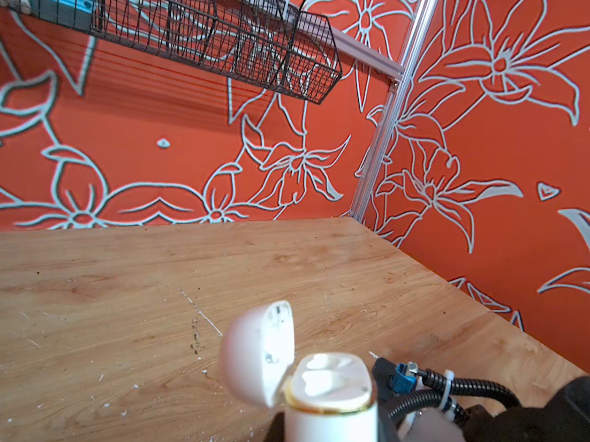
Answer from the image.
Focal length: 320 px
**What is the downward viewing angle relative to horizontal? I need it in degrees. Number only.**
21

